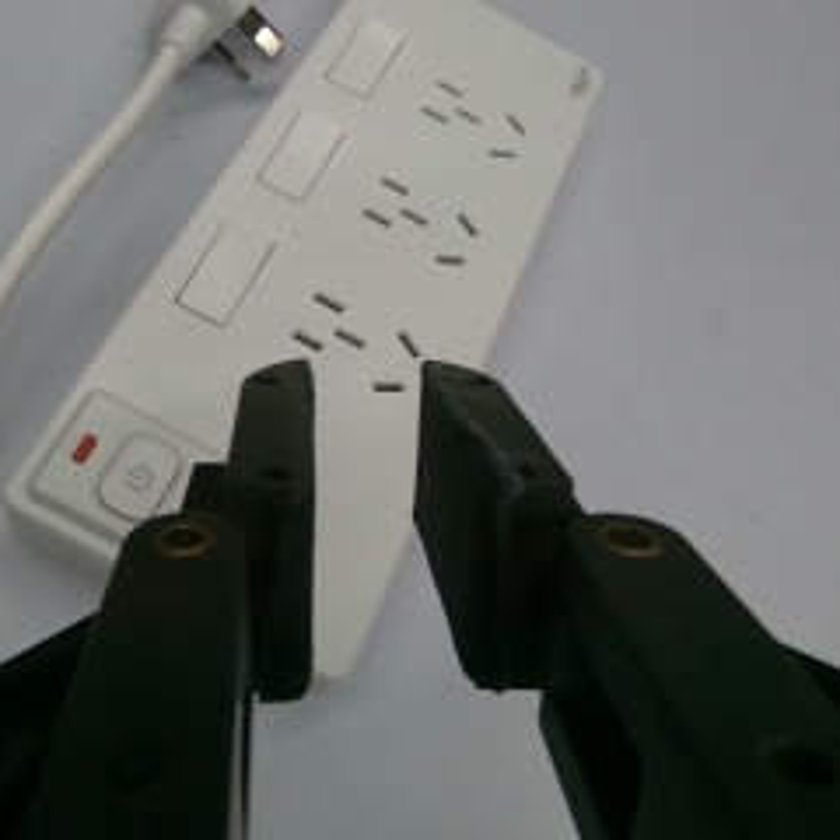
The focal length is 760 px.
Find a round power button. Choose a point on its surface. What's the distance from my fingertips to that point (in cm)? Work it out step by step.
Where the fingertips would meet: pixel (383, 434), depth ~ 11.2 cm
Round power button: pixel (138, 474), depth ~ 16.8 cm
Ahead = object depth - fingertip depth = 16.8 - 11.2 = 5.6 cm
Right of the fingertips ~ -4.9 cm
Down from the fingertips ~ 1.0 cm
Distance = sqrt(ahead**2 + right**2 + down**2) = sqrt(5.6**2 + (-4.9)**2 + 1.0**2) = 7.5 cm
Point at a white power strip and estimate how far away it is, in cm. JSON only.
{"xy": [344, 299], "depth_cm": 19.8}
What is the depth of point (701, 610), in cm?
6.5
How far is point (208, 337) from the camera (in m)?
0.19
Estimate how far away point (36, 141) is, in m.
0.22
